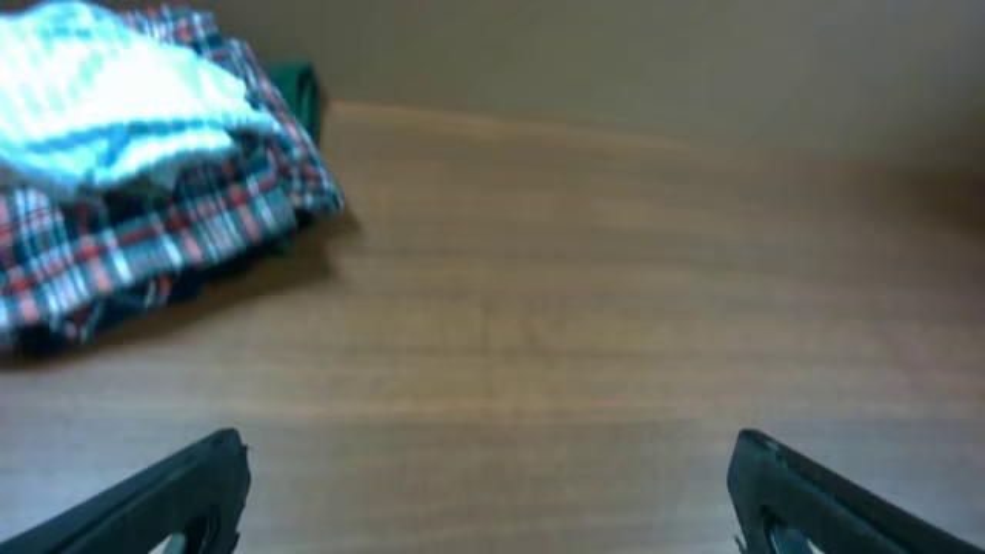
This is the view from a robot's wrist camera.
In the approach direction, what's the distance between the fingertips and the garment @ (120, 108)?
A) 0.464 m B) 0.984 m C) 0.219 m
C
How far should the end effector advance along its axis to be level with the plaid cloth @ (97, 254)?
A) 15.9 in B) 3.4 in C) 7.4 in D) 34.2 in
C
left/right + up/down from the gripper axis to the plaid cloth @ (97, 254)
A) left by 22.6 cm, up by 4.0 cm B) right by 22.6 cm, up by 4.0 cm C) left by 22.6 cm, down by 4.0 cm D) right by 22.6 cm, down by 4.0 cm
C
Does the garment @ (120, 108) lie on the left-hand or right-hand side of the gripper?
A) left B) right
A
